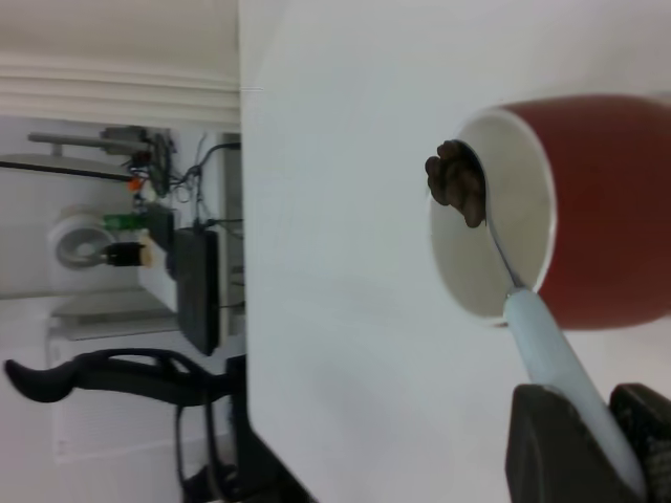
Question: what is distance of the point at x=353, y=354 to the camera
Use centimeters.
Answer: approx. 55 centimeters

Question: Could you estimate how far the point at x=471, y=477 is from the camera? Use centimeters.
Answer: approx. 40 centimeters

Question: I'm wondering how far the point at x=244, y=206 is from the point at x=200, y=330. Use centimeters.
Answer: approx. 71 centimeters

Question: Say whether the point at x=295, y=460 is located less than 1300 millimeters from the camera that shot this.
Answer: yes

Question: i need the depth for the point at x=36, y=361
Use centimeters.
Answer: approx. 257 centimeters

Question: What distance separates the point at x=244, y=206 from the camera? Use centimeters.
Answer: approx. 84 centimeters

